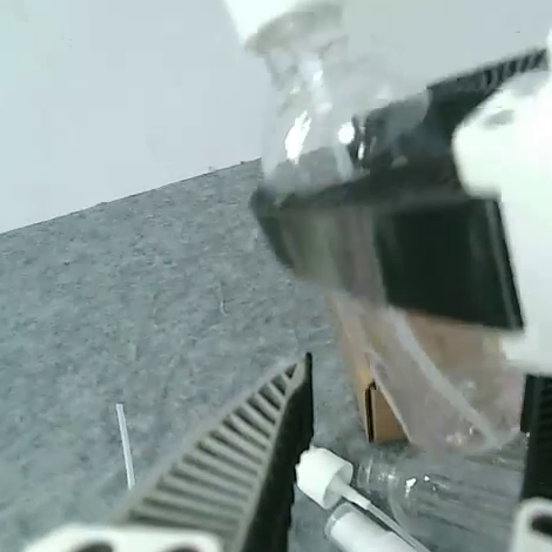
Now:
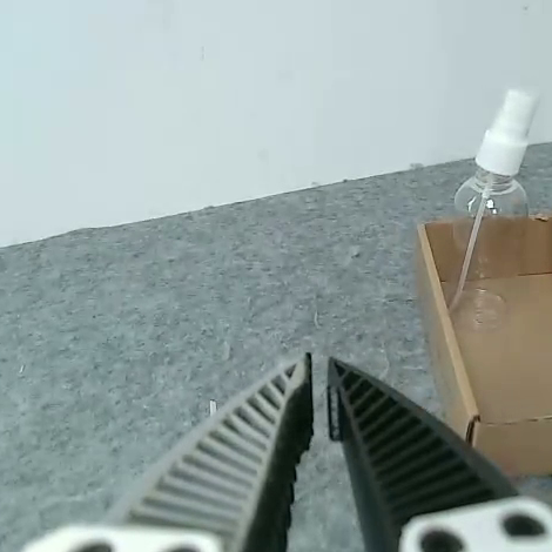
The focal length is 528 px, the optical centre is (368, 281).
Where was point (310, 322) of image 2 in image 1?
[216, 311]
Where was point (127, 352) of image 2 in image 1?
[27, 366]
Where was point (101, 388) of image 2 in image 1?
[2, 406]
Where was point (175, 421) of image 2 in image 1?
[85, 429]
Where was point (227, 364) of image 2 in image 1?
[134, 364]
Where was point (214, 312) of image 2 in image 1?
[116, 313]
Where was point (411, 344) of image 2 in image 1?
[318, 321]
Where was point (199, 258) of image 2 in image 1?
[95, 259]
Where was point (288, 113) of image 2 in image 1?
[179, 94]
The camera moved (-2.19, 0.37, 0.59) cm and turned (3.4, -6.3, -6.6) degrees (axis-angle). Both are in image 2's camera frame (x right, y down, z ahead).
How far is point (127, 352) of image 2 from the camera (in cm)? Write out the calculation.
Same point in image 1: (27, 366)
Lens distortion: small
Corrected for the turn = (27, 366) rotated by (-3.4, 6.3, 6.6) degrees = (93, 357)
Disparity in x = 93 - 127 = -34 px
Pixels from centre = 93 - 368 = -275 px
Depth = (focal length · move right - pixels from centre · move ahead) / disparity = (528 · (-2.19) - (-275) · 0.59) / (-34) = (-1156.32 - (-162.25)) / (-34) = -994.07 / (-34) = 29.2 cm
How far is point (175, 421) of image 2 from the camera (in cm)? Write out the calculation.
Same point in image 1: (85, 429)
Lens distortion: small
Corrected for the turn = (85, 429) rotated by (-3.4, 6.3, 6.6) degrees = (136, 425)
Disparity in x = 136 - 175 = -39 px
Pixels from centre = 136 - 368 = -232 px
Depth = (focal length · move right - pixels from centre · move ahead) / disparity = (528 · (-2.19) - (-232) · 0.59) / (-39) = (-1156.32 - (-136.88)) / (-39) = -1019.44 / (-39) = 26.1 cm
